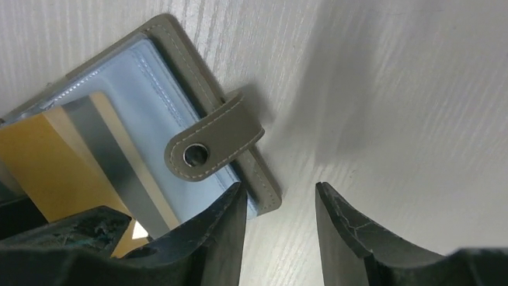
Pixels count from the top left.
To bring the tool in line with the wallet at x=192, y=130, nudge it left.
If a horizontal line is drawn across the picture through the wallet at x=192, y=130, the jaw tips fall below it.
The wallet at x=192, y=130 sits 131 mm from the camera.
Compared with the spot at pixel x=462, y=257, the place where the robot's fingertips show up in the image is higher.
